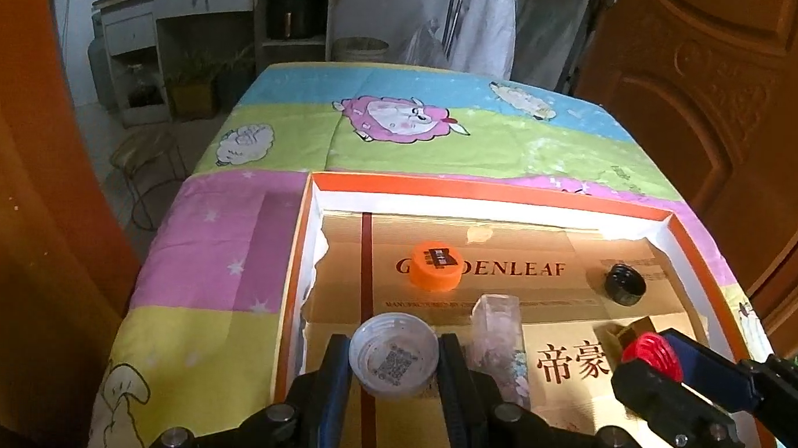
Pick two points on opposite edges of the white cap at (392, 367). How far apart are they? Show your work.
Real size ≈ 3.0 cm
Edges: (390, 398), (397, 312)
Size in the image = sqrt((397 - 390)^2 + (398 - 312)^2) = 86 px
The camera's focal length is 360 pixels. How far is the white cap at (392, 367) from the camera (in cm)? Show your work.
Depth = focal length * real size / size in the image = 360 * 3.0 / 86 = 12.6 cm
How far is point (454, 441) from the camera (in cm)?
8.2
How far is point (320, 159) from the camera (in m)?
0.28
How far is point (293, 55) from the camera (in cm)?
140.6
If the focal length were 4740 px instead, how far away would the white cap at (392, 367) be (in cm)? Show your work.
Depth = focal length * real size / size in the image = 4740 * 3.0 / 86 = 165.3 cm
